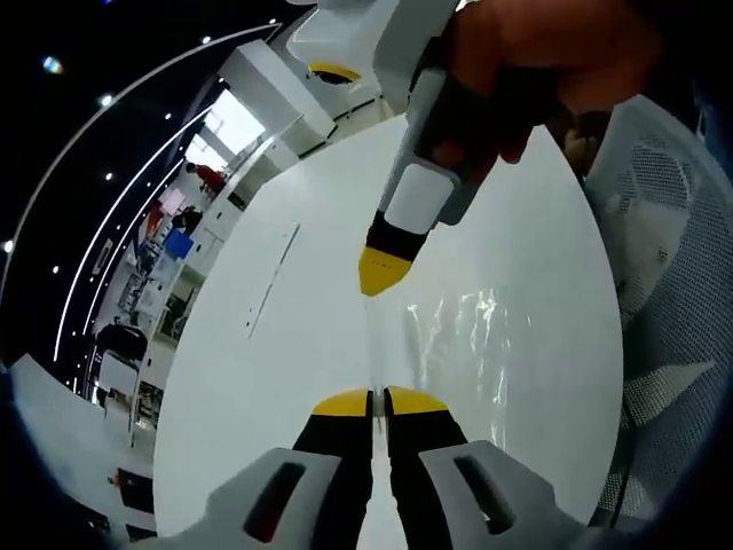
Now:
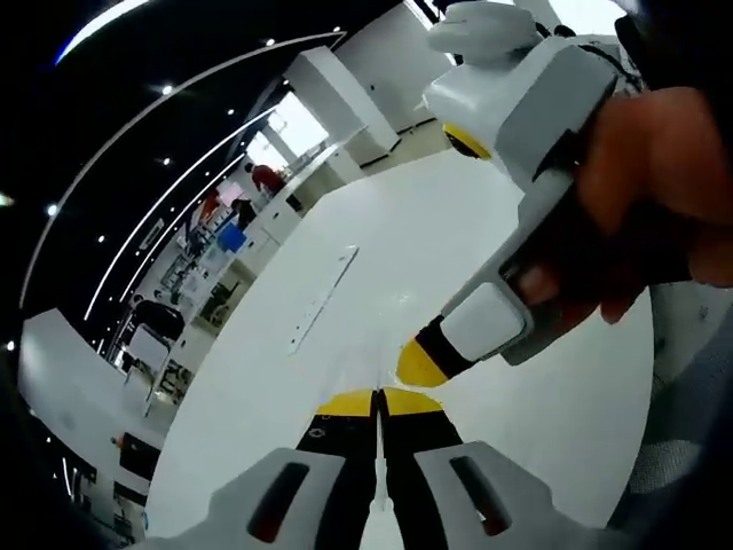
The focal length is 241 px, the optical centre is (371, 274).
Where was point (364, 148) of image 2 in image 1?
[301, 137]
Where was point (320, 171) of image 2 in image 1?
[258, 165]
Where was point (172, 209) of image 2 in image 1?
[118, 226]
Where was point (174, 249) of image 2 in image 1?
[126, 269]
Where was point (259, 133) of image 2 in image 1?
[196, 136]
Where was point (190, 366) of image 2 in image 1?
[159, 383]
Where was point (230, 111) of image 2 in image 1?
[168, 116]
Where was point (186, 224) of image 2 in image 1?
[133, 240]
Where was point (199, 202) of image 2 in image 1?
[144, 215]
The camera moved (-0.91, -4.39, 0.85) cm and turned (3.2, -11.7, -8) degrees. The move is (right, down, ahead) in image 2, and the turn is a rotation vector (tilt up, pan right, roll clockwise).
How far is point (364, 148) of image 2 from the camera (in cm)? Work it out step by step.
In image 1: (301, 137)
Lens distortion: too large to triangulate
Depth by eye ~ 375.4 cm
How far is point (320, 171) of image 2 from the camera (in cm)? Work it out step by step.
In image 1: (258, 165)
Lens distortion: too large to triangulate
Depth by eye ~ 288.1 cm
